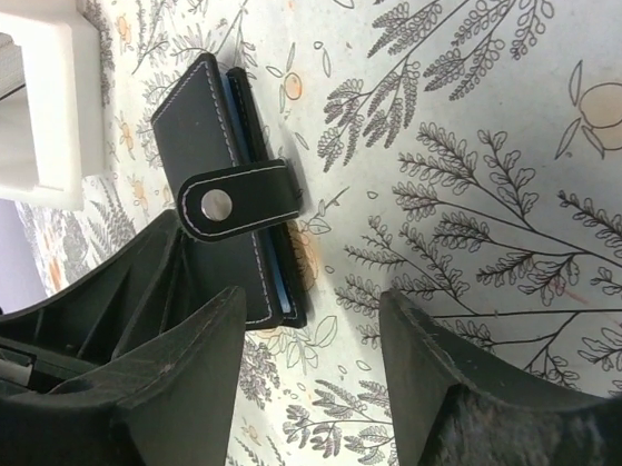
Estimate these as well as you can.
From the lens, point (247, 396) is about 25.4cm away.
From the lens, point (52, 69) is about 26.2cm away.
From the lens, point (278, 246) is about 18.2cm away.
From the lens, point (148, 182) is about 28.7cm away.
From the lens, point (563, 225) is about 10.5cm away.
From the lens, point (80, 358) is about 21.5cm away.
